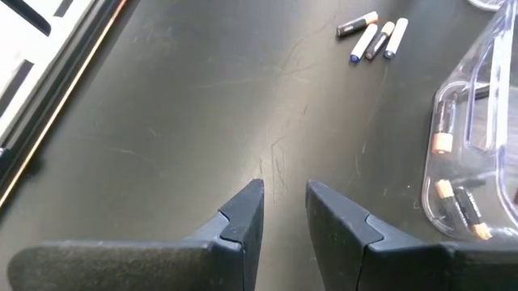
> Say whether the dark copper-tipped battery near <443, 136> is less than 10 centimeters from the pincer tips.
A: No
B: Yes
A
